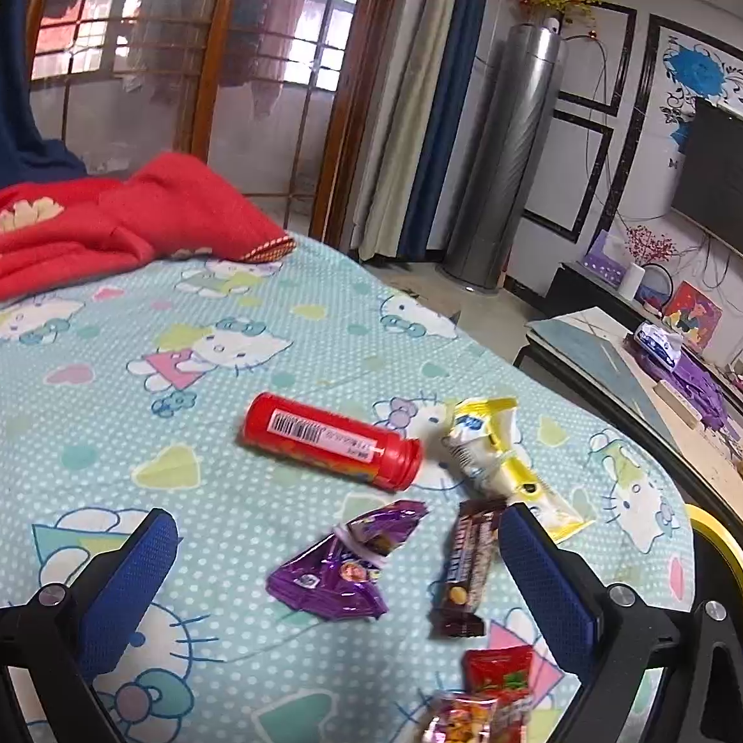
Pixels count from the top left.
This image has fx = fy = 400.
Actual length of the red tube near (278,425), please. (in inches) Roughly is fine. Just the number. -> 4
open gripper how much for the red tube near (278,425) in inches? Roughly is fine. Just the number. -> 1
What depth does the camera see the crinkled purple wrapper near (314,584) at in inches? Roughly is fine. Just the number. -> 6
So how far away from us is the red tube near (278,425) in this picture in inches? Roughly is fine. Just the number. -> 8
